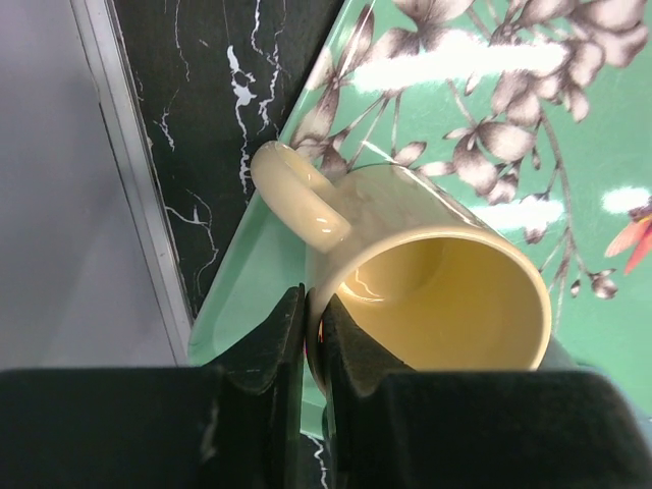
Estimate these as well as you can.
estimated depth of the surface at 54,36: 17 cm
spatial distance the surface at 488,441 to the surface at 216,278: 20 cm
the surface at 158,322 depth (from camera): 24 cm
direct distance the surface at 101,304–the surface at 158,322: 5 cm
